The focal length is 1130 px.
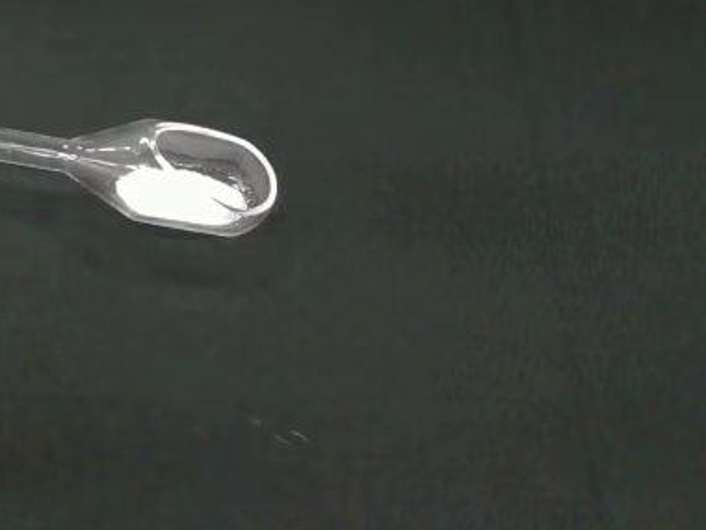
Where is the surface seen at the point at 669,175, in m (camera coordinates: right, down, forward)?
(0.126, -0.036, 0.458)

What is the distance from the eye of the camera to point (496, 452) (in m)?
0.369

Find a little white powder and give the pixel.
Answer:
[175,188]

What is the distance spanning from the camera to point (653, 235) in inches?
17.24

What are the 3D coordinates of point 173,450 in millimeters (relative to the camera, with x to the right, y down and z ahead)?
(-54, 56, 343)

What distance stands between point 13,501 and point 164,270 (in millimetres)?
91

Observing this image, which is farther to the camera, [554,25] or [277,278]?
[554,25]

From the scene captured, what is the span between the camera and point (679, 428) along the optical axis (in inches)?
15.44

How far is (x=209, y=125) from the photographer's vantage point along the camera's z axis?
42.2 cm

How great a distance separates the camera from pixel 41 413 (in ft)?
1.116

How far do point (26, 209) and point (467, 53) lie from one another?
195mm

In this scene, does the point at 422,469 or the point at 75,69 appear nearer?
the point at 422,469

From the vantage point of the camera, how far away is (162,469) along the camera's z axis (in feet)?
1.113

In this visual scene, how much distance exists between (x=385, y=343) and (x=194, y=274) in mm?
68

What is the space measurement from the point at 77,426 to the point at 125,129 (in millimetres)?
122

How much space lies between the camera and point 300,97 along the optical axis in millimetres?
437

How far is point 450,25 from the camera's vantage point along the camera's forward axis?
0.480 meters

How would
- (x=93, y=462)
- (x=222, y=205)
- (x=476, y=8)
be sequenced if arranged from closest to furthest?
(x=93, y=462)
(x=222, y=205)
(x=476, y=8)
